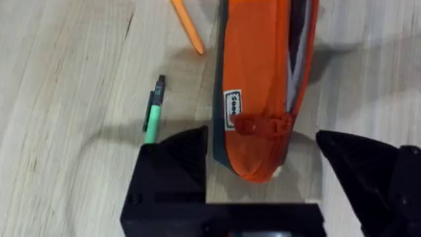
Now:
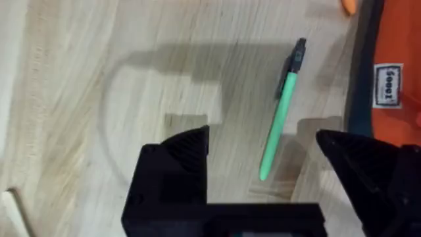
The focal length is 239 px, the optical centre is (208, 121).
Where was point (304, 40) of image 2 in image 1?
[163, 76]
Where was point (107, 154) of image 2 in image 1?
out of view
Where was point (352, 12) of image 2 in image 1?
[201, 52]
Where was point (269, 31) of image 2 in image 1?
[133, 71]
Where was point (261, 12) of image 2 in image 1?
[124, 54]
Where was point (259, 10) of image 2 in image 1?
[122, 53]
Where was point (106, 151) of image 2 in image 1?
out of view
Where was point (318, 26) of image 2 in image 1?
[177, 64]
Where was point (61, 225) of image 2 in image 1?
out of view
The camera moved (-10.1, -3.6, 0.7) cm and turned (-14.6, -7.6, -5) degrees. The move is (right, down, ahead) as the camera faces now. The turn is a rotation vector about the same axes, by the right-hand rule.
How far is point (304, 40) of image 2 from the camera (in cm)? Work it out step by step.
Match in image 1: (163, 76)
Lens distortion: small
With the camera's turn undone = (163, 76) rotated by (14.6, 7.6, 5) degrees = (200, 7)
Disparity in x = 200 − 304 = -104 px
Pixels from centre = 200 − 208 = -8 px
Depth = (focal length × move right − pixels from centre × move ahead) ÷ disparity = (239 × (-10.1) − (-8) × 0.7) ÷ (-104) = (-2413.9 − (-5.6)) ÷ (-104) = -2408.3 ÷ (-104) = 23.2 cm
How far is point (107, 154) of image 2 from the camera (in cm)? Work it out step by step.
Match in image 1: out of view, so can't triangulate
Depth ≈ 26.2 cm
